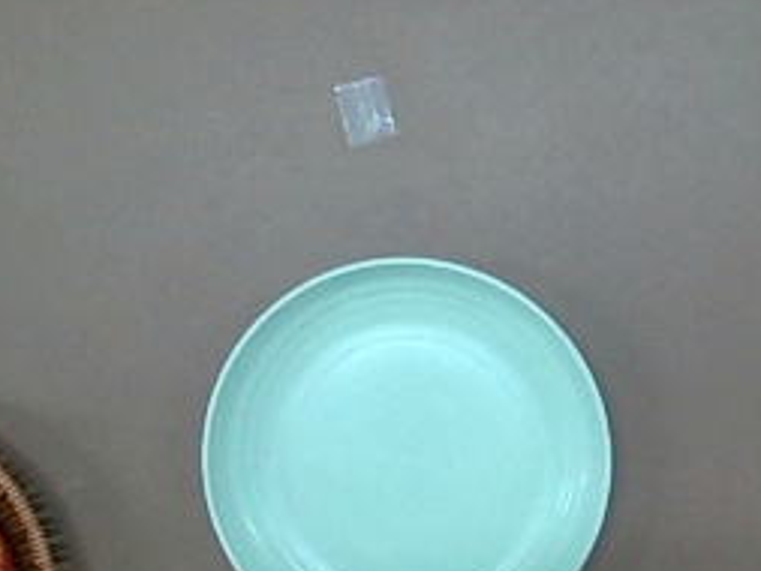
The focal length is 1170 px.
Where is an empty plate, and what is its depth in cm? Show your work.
Position in the image: (404, 458)
Opposite edges: (203, 461), (612, 461)
Size in the image = 612 - 203 = 409 px
Physical size ≈ 20.0 cm
Depth = focal length · physical size / size in the image = 1170 · 20.0 / 409 = 57.2 cm
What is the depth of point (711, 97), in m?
0.556
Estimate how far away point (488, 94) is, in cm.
56.2
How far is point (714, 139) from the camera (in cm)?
55.8
